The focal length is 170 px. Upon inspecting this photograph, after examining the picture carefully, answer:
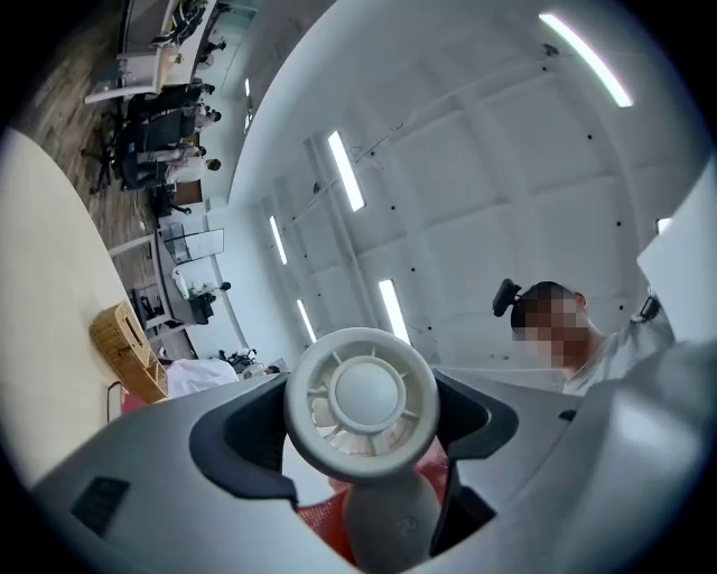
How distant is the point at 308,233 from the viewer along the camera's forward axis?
4135mm

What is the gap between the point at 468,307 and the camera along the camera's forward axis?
238.9 centimetres

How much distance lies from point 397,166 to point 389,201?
600 millimetres

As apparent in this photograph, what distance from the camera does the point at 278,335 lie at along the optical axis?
15.900 ft

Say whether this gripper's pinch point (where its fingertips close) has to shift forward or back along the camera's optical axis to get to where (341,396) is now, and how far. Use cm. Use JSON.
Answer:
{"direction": "back", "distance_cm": 2.6}

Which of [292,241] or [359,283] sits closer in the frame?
[359,283]

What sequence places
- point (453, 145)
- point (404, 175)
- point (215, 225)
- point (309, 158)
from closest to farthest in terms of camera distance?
point (453, 145) < point (404, 175) < point (309, 158) < point (215, 225)

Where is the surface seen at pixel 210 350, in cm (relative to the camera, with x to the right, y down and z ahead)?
(-388.0, 158.3, 347.4)

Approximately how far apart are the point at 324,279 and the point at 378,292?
156.3cm

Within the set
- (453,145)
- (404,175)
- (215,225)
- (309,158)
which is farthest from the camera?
(215,225)

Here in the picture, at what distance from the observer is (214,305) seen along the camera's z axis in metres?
3.73

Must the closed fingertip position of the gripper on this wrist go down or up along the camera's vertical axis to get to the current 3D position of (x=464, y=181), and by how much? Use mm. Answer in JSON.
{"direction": "up", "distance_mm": 1571}

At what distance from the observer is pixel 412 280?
2.91 m

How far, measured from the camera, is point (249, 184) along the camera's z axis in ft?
12.17

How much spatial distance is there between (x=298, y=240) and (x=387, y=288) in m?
3.25

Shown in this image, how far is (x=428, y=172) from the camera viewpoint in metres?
2.15

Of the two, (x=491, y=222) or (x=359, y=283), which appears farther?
(x=359, y=283)

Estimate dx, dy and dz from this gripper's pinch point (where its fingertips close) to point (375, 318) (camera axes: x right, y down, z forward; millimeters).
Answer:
(366, 559, 3422)

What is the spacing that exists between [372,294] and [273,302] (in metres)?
3.19

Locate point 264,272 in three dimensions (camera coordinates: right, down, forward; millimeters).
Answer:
(-2833, -520, 4770)

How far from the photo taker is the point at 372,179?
8.931ft

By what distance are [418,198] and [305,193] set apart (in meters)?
2.73

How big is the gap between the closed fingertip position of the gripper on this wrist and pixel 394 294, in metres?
2.14

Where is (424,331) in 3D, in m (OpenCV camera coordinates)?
(1.237, 0.776, 3.020)

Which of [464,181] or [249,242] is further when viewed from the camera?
[249,242]

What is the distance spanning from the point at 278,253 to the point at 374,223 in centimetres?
332.3

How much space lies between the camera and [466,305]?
240.8 cm
